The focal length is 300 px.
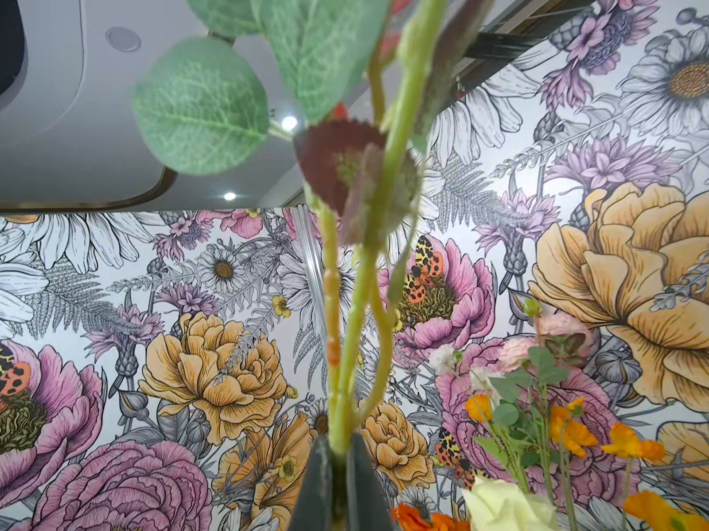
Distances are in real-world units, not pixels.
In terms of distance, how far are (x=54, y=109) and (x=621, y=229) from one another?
93.39 inches

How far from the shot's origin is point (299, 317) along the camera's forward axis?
0.88 metres

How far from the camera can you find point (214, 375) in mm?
693

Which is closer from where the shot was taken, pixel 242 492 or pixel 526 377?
pixel 526 377

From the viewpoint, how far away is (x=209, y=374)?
687 mm

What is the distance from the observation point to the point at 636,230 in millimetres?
444

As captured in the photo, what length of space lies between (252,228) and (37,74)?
1.50 metres

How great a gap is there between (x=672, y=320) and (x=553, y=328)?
0.453ft

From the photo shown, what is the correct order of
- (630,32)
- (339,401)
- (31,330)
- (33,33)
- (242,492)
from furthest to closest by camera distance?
(33,33) > (242,492) > (31,330) > (630,32) > (339,401)

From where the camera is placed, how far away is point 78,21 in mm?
1221

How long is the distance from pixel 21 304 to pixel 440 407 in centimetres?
86.8

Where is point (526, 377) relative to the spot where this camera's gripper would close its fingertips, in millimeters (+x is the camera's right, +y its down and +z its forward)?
(274, 111, 384)

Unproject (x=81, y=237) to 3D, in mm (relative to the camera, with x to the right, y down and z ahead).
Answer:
(-557, -53, 579)

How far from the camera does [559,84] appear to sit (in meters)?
0.49

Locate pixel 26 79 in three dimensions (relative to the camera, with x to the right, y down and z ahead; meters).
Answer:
(-1.543, -0.818, 1.354)

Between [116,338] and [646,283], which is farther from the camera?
[116,338]

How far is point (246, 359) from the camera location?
75.0 centimetres

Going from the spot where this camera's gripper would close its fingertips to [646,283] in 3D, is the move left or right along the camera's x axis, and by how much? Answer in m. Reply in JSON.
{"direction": "right", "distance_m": 0.417}

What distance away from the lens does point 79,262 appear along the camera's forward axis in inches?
22.41

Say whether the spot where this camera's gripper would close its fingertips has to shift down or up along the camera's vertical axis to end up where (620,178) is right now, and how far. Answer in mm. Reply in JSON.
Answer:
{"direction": "up", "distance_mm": 170}

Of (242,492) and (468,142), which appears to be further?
(242,492)

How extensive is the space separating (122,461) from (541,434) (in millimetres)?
764

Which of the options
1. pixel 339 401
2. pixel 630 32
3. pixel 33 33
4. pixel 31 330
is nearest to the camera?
pixel 339 401

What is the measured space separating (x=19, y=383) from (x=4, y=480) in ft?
0.47

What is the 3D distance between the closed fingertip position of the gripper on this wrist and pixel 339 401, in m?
0.01

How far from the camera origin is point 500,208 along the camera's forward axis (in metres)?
0.57

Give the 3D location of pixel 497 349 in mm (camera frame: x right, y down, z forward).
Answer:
(283, 158, 602)
